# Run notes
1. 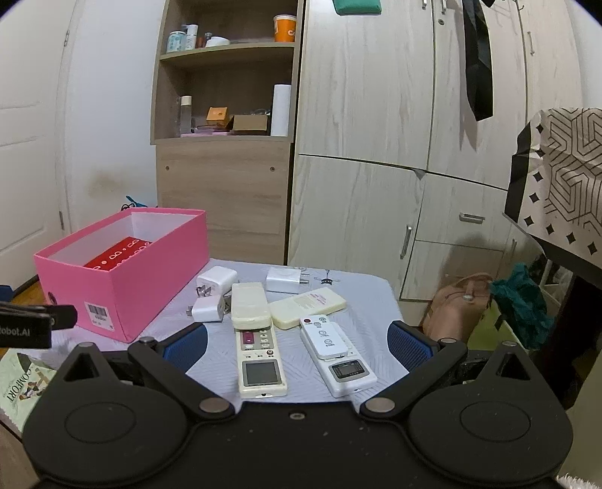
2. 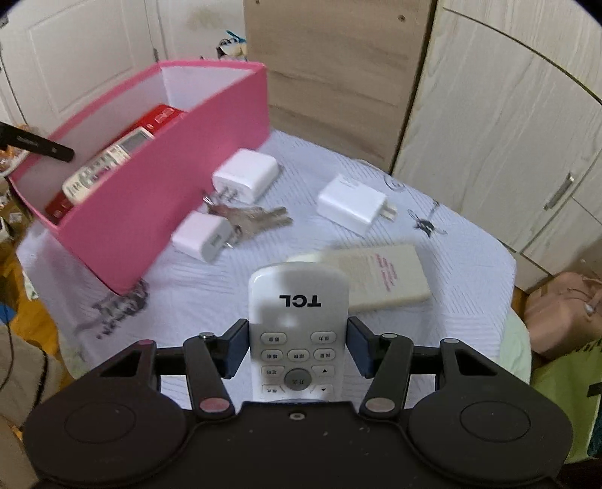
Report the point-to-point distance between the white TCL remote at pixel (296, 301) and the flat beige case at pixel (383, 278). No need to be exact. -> 13 cm
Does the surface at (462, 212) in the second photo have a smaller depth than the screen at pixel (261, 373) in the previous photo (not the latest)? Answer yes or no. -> no
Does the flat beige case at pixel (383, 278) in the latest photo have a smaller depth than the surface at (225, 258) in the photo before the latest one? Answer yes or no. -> yes
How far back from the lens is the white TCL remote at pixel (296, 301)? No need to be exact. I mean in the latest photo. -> 12 cm
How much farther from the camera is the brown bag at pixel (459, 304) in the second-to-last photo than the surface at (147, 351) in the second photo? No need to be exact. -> 68 cm
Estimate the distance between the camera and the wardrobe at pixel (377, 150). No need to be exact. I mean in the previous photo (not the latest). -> 73 cm
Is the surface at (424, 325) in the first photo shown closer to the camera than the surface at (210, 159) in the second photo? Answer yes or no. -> no
